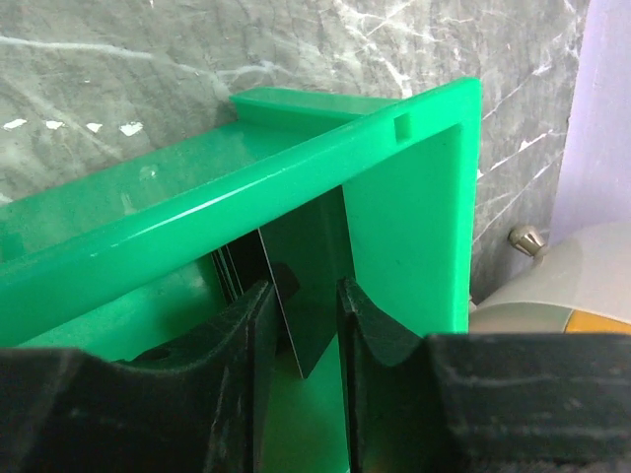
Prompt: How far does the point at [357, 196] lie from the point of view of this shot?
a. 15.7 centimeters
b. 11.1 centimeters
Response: a. 15.7 centimeters

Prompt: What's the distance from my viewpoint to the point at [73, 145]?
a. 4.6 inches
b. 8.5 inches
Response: a. 4.6 inches

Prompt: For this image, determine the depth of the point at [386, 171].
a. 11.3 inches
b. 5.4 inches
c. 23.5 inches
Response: b. 5.4 inches

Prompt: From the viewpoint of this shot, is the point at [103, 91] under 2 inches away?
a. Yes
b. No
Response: b. No

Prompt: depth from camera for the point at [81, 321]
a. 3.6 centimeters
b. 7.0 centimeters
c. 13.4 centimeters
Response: c. 13.4 centimeters

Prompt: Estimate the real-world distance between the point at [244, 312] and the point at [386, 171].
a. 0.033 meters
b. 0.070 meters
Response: b. 0.070 meters

